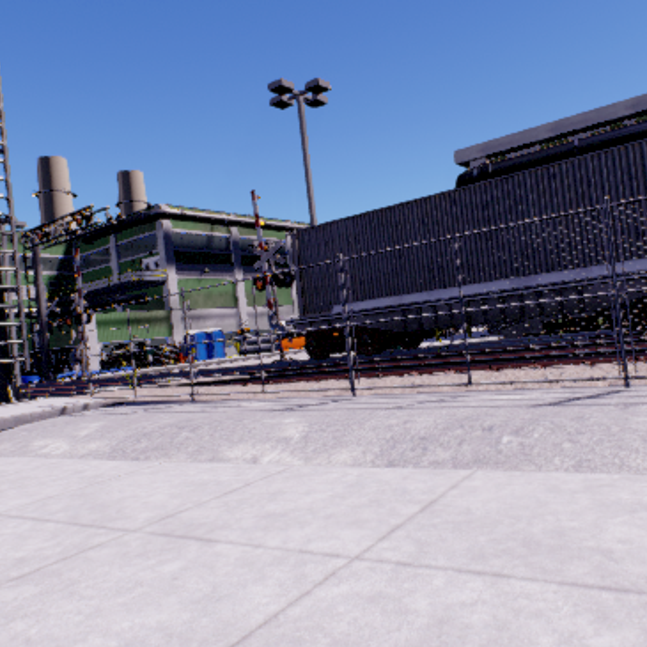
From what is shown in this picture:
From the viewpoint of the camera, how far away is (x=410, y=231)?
47.5 feet

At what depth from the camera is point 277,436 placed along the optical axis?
22.3 ft

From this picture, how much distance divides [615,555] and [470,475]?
1.27m

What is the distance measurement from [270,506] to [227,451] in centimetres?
389

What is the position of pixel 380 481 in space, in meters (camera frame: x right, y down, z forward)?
(0.35, 0.91, 3.28)

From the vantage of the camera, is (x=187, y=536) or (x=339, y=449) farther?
(x=339, y=449)

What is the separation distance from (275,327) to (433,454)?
64.3 ft

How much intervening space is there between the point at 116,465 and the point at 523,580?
13.2ft

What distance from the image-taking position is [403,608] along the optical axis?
1757 millimetres

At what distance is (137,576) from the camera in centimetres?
242

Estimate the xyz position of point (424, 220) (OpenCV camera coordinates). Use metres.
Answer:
(2.63, -2.62, 14.15)

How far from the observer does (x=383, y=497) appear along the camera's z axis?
117 inches

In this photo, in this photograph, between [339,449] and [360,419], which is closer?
[339,449]

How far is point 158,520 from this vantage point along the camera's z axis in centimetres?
319

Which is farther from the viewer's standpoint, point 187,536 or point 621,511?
point 187,536

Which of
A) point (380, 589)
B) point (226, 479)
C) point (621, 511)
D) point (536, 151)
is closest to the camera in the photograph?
point (380, 589)

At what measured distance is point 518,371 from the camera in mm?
8082

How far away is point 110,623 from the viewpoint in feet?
6.68

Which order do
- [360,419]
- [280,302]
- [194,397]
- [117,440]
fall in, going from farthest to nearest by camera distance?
[280,302], [194,397], [117,440], [360,419]

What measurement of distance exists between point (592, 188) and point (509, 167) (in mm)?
18970

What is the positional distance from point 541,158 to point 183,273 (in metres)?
38.4

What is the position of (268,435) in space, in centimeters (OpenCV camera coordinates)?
(-60, 132, 695)

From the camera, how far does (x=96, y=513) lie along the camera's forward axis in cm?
354
